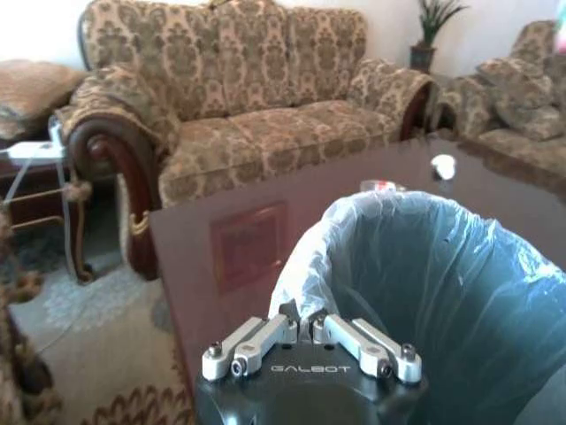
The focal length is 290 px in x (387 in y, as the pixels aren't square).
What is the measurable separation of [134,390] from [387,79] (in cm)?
218.7

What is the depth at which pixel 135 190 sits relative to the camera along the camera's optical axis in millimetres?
1358

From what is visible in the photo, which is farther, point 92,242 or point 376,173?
point 92,242

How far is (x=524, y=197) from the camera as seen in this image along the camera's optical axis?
113.4 centimetres

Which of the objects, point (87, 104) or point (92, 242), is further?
point (92, 242)

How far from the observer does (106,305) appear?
55.09 inches

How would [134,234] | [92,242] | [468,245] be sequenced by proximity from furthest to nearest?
[92,242], [134,234], [468,245]

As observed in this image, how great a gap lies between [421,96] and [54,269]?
248.1 centimetres

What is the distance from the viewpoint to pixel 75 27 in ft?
5.76

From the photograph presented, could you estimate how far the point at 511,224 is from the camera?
0.97m

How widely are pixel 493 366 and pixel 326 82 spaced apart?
2.27 meters

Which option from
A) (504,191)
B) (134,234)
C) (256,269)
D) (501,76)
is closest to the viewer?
(256,269)

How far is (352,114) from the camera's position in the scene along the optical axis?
2085 millimetres

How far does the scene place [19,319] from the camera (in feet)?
4.28

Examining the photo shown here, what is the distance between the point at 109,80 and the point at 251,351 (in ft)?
4.98

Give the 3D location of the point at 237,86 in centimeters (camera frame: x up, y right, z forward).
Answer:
(67.8, -35.1, 201.7)

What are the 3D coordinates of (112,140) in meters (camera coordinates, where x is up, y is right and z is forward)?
(0.244, -0.762, 1.246)

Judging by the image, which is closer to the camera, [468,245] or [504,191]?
[468,245]

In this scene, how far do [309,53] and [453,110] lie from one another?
109.6 cm

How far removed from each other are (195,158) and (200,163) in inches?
1.42

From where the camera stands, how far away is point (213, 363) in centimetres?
14.7

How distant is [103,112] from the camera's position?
48.13 inches

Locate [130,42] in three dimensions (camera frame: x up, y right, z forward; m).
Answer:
(0.752, -0.912, 1.657)
